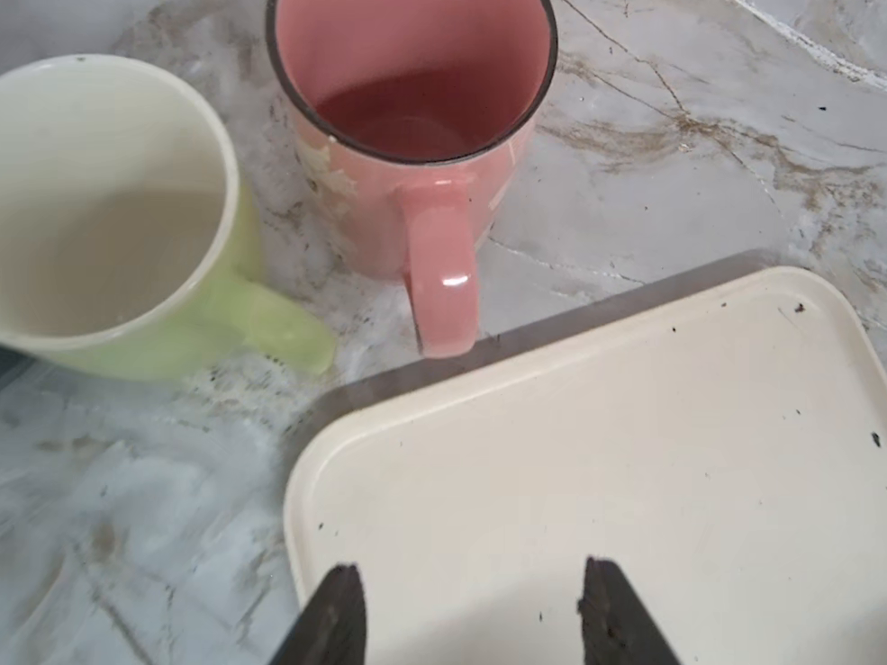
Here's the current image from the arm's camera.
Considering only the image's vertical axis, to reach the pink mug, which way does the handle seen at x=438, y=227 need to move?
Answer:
Up
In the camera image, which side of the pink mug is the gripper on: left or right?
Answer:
Right
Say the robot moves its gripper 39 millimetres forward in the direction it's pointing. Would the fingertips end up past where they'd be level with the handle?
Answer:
No
